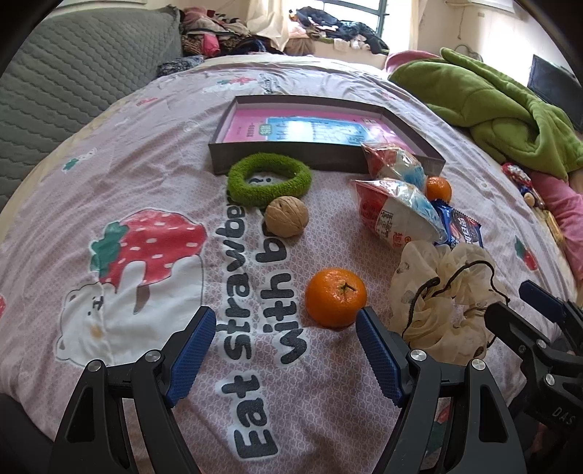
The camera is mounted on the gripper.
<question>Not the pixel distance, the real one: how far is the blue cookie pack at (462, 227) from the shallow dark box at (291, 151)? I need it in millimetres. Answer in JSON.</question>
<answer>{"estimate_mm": 190}</answer>
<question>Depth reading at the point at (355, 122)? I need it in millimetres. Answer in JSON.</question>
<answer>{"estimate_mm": 350}</answer>
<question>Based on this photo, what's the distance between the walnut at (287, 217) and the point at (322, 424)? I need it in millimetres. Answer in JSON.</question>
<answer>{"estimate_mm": 135}</answer>
